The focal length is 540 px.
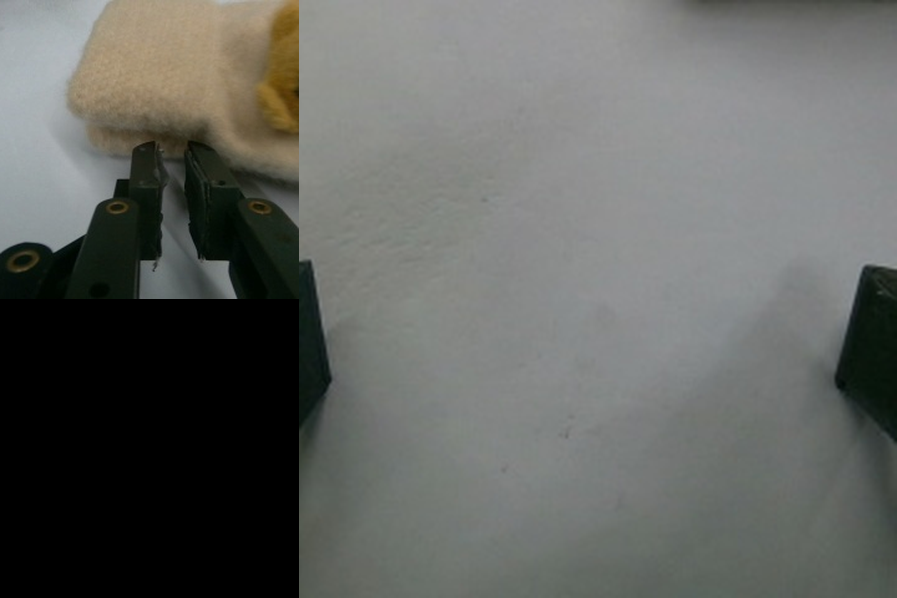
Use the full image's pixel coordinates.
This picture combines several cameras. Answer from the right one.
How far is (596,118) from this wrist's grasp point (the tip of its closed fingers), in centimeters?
3.9

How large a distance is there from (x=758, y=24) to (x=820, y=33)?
0.02 m

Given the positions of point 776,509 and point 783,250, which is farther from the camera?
point 783,250

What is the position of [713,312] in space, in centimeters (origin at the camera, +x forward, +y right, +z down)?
(10.5, 2.2, 0.3)

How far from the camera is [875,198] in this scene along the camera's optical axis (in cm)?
12.1

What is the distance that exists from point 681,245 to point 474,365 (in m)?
0.05

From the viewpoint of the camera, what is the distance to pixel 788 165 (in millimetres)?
122

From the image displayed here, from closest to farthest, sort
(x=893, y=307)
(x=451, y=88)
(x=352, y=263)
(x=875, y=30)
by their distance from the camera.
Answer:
(x=893, y=307), (x=352, y=263), (x=451, y=88), (x=875, y=30)

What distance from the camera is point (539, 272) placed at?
105 mm

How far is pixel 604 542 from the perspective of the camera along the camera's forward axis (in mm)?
86

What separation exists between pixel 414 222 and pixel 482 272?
0.059ft

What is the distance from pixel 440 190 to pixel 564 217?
1.05 inches

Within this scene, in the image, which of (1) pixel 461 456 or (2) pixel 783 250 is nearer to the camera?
(1) pixel 461 456

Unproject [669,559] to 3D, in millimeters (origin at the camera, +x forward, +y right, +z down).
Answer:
(86, 11, 41)

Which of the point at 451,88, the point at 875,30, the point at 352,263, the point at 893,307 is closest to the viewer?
the point at 893,307

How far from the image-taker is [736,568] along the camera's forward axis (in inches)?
3.41

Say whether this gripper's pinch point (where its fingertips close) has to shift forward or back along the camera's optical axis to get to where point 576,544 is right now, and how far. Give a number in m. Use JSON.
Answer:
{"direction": "back", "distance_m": 0.022}

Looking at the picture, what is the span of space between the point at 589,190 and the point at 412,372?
51 millimetres

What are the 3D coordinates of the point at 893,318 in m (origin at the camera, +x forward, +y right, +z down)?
(0.079, 0.041, 0.003)

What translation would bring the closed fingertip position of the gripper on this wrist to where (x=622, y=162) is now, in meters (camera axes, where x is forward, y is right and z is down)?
(0.010, 0.010, -0.025)

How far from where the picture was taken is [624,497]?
0.293ft

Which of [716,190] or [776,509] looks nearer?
[776,509]

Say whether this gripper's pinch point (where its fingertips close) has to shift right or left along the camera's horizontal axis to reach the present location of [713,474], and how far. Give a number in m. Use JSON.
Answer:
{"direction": "right", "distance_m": 0.024}

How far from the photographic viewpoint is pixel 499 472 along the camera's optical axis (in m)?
0.09

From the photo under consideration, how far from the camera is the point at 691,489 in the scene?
9.1 centimetres

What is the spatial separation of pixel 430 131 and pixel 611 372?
66 mm

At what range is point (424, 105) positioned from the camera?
11.9cm
